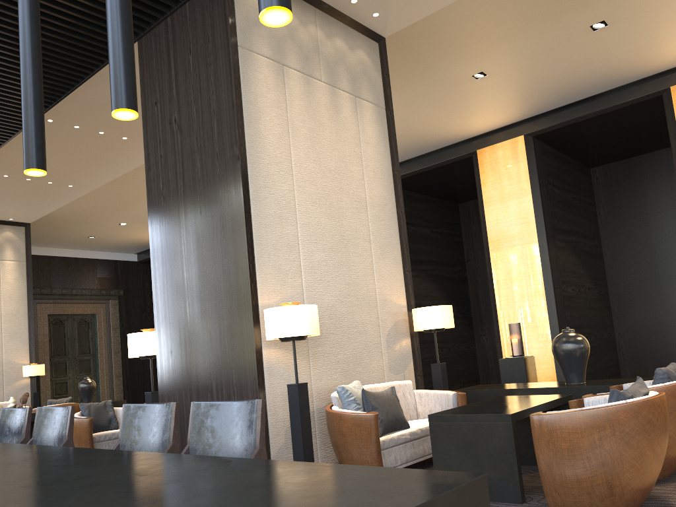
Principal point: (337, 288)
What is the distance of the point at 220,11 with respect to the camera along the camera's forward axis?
4.48 metres

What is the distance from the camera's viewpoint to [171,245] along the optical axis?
190 inches

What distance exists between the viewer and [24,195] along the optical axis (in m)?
10.0

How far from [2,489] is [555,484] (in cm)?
257

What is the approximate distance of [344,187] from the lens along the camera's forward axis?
523 centimetres

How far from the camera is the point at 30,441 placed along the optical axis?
349 centimetres

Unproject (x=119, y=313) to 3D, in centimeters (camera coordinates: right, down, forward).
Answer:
(-607, 71, 1620)

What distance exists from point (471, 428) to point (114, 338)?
14194 mm

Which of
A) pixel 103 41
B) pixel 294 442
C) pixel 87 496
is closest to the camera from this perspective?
pixel 87 496

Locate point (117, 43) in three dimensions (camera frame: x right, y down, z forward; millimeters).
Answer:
(-522, -577, 1381)

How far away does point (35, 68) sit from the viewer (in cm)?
174

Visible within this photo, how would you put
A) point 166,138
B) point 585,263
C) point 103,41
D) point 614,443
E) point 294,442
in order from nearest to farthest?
point 614,443, point 294,442, point 166,138, point 103,41, point 585,263

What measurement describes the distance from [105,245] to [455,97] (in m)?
10.7

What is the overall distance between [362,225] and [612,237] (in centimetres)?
779

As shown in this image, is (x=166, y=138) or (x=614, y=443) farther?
(x=166, y=138)

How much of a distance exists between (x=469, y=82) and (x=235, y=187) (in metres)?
4.73

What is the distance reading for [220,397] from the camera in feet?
14.4

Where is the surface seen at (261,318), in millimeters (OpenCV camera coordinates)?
(-560, 221, 4255)

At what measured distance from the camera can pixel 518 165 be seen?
946 cm

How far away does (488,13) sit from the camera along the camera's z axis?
6.20m

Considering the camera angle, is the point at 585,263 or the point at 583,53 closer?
the point at 583,53

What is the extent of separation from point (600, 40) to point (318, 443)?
5875 millimetres

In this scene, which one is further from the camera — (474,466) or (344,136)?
(344,136)
